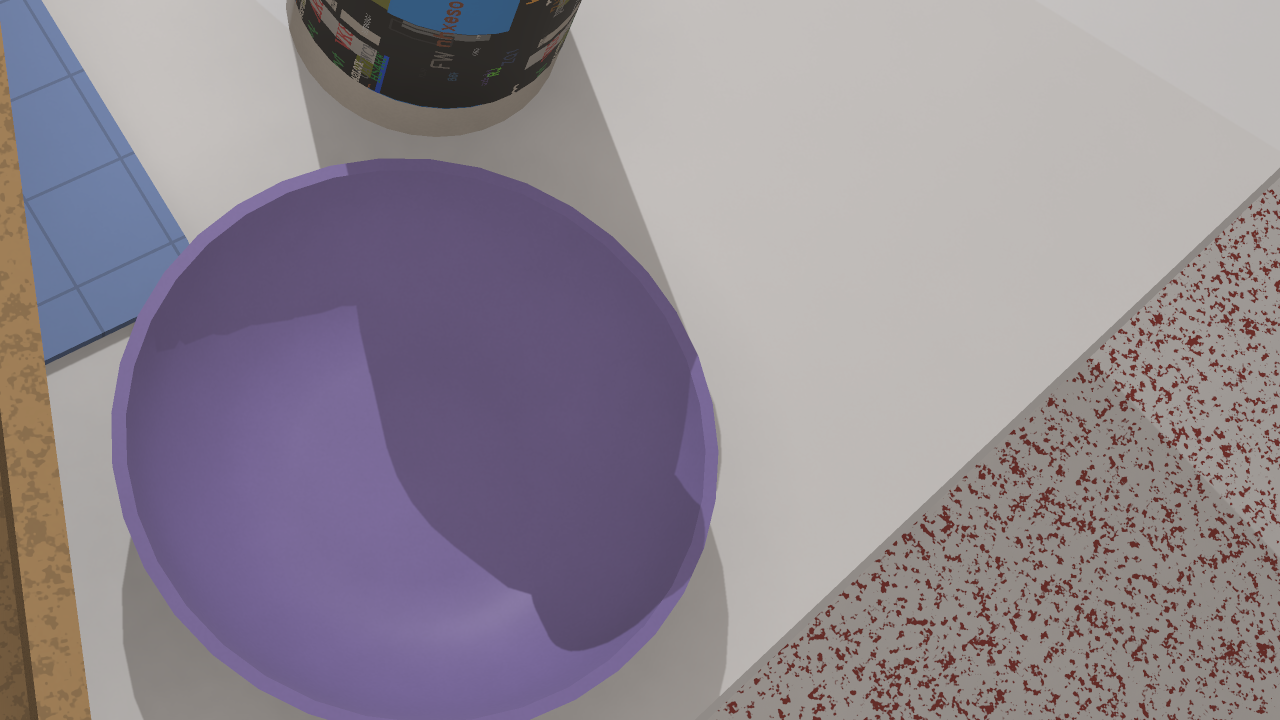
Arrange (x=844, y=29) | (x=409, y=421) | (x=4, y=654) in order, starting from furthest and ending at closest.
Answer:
(x=844, y=29)
(x=409, y=421)
(x=4, y=654)

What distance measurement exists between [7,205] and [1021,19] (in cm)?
33.7

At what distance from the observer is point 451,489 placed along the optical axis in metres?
0.490

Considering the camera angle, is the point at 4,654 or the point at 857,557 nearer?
the point at 4,654

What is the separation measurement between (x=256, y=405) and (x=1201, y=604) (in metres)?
1.100

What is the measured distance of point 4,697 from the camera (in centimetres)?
45.1

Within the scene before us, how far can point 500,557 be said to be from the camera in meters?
0.487

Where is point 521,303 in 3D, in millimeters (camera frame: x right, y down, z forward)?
(-28, -13, 504)

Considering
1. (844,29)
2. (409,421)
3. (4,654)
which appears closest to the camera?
(4,654)

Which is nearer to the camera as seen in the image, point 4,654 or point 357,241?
point 4,654

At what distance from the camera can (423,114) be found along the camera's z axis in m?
0.515

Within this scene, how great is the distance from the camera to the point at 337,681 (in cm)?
45.6

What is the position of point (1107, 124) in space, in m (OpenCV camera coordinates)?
(0.125, -0.063, 0.575)

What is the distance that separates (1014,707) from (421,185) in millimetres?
999

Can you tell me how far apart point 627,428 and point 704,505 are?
0.104ft

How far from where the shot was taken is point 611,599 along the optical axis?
47.7 cm

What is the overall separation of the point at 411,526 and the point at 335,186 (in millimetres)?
78

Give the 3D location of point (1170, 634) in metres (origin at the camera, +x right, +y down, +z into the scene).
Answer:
(0.358, 0.185, 1.454)

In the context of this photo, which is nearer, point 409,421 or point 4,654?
point 4,654

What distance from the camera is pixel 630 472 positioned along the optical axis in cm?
49.3

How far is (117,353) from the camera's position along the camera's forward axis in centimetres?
48.7

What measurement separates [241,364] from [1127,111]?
249 mm

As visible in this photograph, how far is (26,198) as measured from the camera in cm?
49.2
